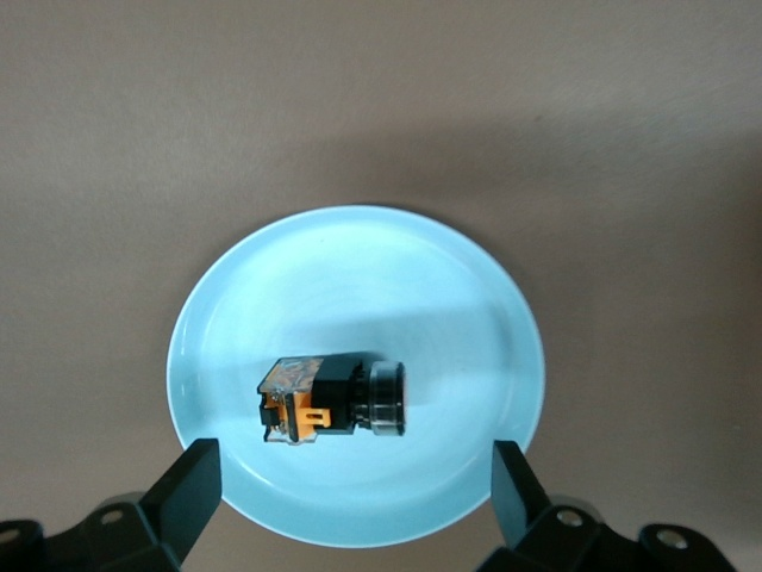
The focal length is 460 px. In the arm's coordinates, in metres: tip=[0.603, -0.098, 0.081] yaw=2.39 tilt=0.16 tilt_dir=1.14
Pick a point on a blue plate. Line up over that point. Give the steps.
Blue plate: pixel (357, 262)
Spot straight below the gripper: (356, 402)
Gap right in the image ≈ 0.002 m
Gap up in the image ≈ 0.059 m
Image right, in the arm's axes = (cos(yaw), sin(yaw)) = (cos(2.39), sin(2.39)) = (-0.731, 0.683)
Image up, in the arm's axes = (-sin(yaw), cos(yaw)) = (-0.683, -0.731)
Move = gap right × image right + gap up × image up = 0.002 × (-0.731, 0.683) + 0.059 × (-0.683, -0.731) = (-0.042, -0.042) m
Goal = tip + move = (0.603, -0.098) + (-0.042, -0.042) = (0.561, -0.140) m
Distance to move = √((-0.042)² + (-0.042)²) = 0.059 m
Already lined up (within 0.02 m)? 0.059 ≥ 0.02, so no
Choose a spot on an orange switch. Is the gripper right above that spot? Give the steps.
Orange switch: pixel (333, 399)
Spot straight below the gripper: (356, 402)
Gap right in the image ≈ -0.011 m
Gap up in the image ≈ 0.002 m
Image right, in the arm's axes = (cos(yaw), sin(yaw)) = (cos(2.39), sin(2.39)) = (-0.731, 0.683)
Image up, in the arm's axes = (-sin(yaw), cos(yaw)) = (-0.683, -0.731)
Move = gap right × image right + gap up × image up = -0.011 × (-0.731, 0.683) + 0.002 × (-0.683, -0.731) = (0.007, -0.009) m
Goal = tip + move = (0.603, -0.098) + (0.007, -0.009) = (0.610, -0.107) m
Distance to move = √(0.007² + (-0.009)²) = 0.011 m
Lined up (within 0.02 m)? 0.011 < 0.02, so yes
